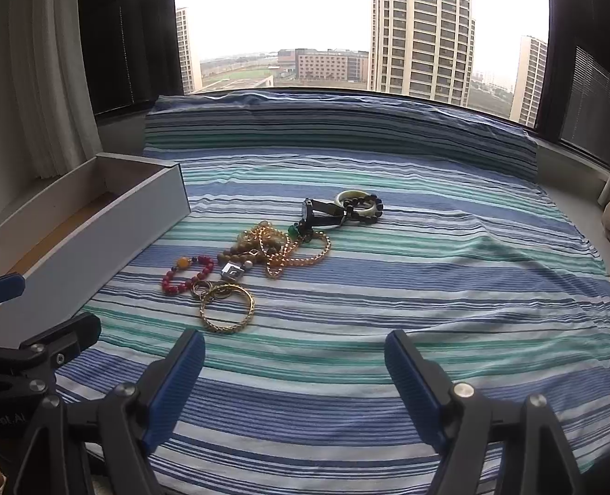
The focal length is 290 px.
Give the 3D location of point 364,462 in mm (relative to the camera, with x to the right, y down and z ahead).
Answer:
(55, 190, 194)

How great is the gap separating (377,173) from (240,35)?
63.9 cm

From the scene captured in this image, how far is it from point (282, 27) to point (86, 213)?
77.2 centimetres

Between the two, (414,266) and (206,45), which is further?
(206,45)

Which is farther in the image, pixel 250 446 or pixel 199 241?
pixel 199 241

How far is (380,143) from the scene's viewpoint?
2.308 feet

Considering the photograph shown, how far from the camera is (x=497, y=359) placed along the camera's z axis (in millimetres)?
263

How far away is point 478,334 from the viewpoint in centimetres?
29.2

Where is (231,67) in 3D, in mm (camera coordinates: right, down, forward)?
(-236, -595, 777)

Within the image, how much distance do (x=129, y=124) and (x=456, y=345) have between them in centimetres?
102.1

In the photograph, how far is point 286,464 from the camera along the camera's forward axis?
0.195 meters

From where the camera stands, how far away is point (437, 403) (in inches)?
2.72

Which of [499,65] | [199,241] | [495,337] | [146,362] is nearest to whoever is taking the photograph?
[146,362]

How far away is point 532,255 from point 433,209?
0.712ft

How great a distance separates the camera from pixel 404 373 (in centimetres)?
9.4

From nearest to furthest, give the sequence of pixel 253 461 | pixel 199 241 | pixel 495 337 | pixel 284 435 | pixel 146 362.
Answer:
pixel 253 461
pixel 284 435
pixel 146 362
pixel 495 337
pixel 199 241

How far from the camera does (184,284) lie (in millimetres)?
356

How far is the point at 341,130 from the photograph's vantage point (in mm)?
699

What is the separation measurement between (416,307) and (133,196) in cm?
42.1

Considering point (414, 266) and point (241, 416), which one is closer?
point (241, 416)

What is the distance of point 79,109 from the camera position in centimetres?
63.2

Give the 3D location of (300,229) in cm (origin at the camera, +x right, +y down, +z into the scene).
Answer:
(-0.7, -2.8, 43.3)

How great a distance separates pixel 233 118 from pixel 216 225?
0.406m
